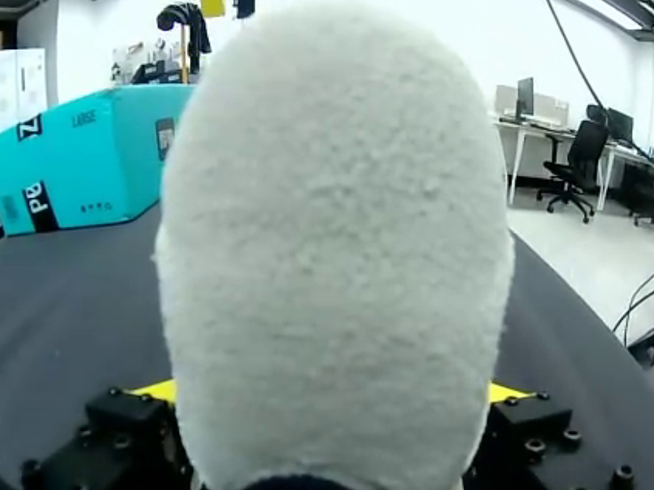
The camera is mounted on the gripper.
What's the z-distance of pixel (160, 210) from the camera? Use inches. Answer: Looks like 14.0 inches.
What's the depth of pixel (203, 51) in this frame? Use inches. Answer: 86.0 inches.
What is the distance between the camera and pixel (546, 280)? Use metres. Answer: About 0.205 metres.
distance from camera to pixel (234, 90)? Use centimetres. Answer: 4.3 centimetres.
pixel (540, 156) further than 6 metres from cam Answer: no
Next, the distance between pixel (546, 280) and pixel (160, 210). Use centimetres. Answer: About 40.3 centimetres apart.
